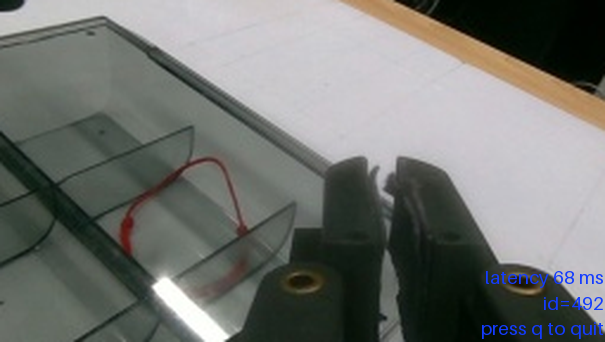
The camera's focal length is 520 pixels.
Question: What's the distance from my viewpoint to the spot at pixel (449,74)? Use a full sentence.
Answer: The distance from the camera to the spot at pixel (449,74) comes out to 35.5 cm.

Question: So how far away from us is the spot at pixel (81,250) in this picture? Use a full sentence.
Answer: The distance between the lens and the spot at pixel (81,250) is 19.1 cm.

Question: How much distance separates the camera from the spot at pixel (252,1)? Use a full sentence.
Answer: The spot at pixel (252,1) is at a depth of 39.7 cm.

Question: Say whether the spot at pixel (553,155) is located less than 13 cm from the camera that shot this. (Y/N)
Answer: N

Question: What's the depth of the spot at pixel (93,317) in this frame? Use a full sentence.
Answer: The spot at pixel (93,317) sits 17.1 cm from the camera.

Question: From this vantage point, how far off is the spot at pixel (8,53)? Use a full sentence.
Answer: From the viewpoint of this photo, the spot at pixel (8,53) is 20.7 cm away.

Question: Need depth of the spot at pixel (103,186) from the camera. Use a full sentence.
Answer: From the lens, the spot at pixel (103,186) is about 19.9 cm away.

